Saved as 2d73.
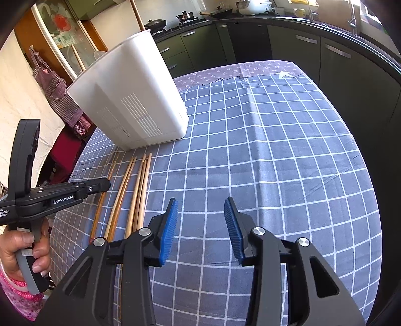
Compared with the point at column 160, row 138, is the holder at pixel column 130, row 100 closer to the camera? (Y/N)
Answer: Y
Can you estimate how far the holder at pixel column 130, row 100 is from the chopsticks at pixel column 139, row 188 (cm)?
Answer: 11.5
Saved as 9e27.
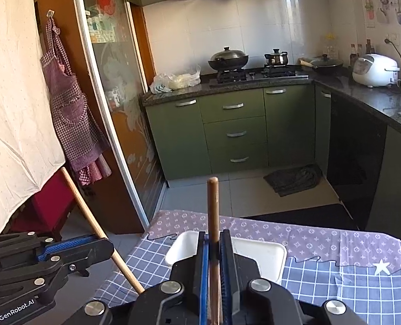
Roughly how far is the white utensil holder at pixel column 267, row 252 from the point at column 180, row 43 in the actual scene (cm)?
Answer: 212.2
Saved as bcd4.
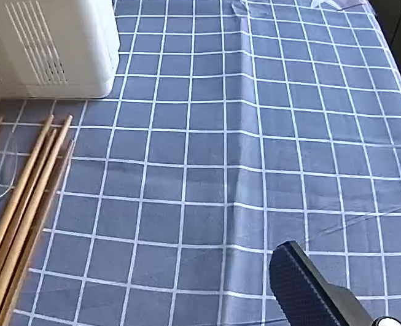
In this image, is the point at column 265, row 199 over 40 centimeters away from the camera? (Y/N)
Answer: N
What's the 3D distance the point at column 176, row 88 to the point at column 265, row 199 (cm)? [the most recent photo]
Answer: 11.5
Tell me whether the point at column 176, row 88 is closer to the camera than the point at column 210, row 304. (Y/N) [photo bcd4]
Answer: N
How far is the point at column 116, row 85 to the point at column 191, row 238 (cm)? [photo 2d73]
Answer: 18.8
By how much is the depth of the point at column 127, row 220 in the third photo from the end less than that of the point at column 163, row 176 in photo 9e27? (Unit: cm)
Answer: 194.5
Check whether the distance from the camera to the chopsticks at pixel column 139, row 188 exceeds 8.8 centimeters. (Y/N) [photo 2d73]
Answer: Y
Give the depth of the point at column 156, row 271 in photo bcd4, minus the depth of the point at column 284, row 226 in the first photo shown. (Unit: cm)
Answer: 10.0
